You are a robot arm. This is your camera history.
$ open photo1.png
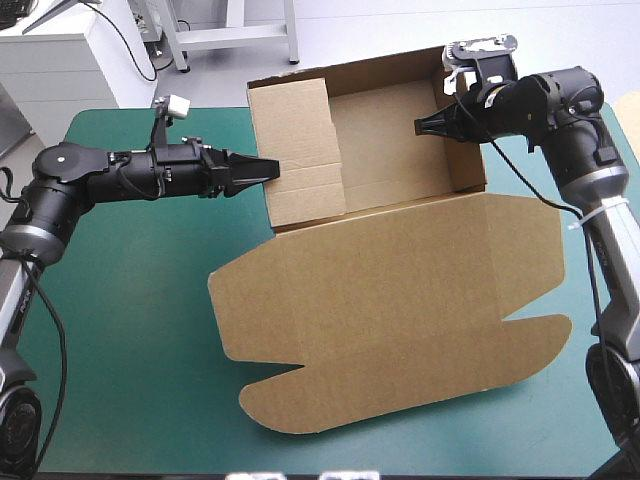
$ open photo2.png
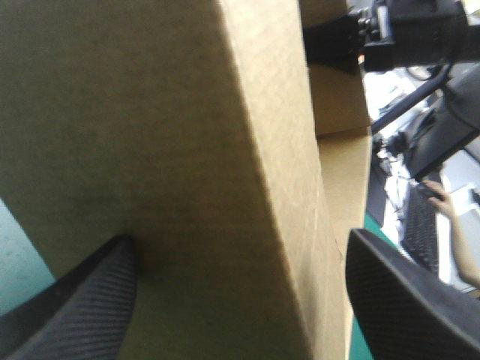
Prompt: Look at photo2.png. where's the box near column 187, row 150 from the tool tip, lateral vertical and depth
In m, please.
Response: left 0.01 / up 0.04 / back 0.01

